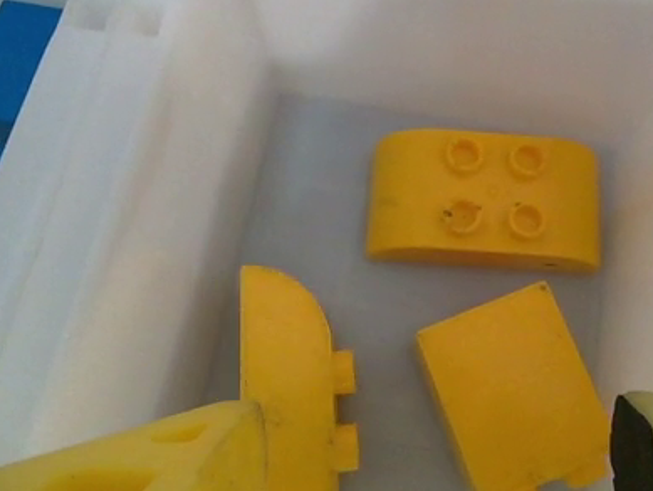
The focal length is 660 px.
Would the yellow lego at (457, 197) have to move leftward in the picture to reach its centre? Yes
In the camera's view, which way would the yellow lego at (457, 197) need to slide to line up with the blue lego at (20, 32): left or right? Left
Would the blue lego at (20, 32) be right of centre in a horizontally flipped copy of this image? Yes
